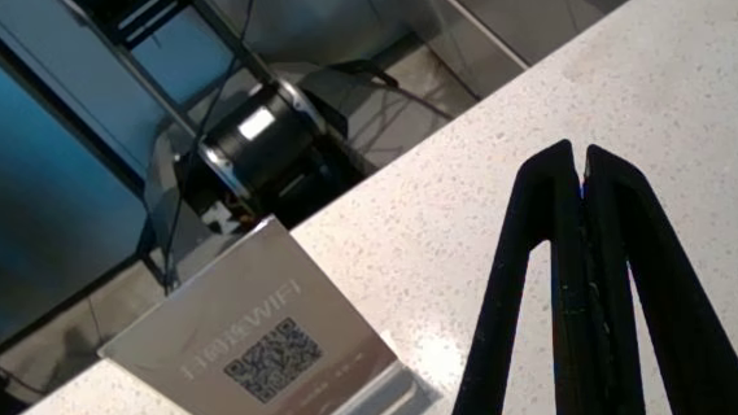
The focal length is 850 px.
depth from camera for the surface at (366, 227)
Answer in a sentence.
Seen from the camera, the surface at (366, 227) lies at a depth of 0.60 meters.
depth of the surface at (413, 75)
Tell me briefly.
The surface at (413, 75) sits 1.84 meters from the camera.
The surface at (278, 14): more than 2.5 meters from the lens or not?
No.
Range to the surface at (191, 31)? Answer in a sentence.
The camera is separated from the surface at (191, 31) by 1.51 meters.
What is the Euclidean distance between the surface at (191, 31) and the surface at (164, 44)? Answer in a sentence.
distance from the surface at (191, 31) to the surface at (164, 44) is roughly 0.05 meters
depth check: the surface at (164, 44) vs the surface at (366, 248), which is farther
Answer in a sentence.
Ranking the surface at (164, 44) and the surface at (366, 248) by depth, the farther comes out as the surface at (164, 44).
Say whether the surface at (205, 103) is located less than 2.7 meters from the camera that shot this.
Yes.
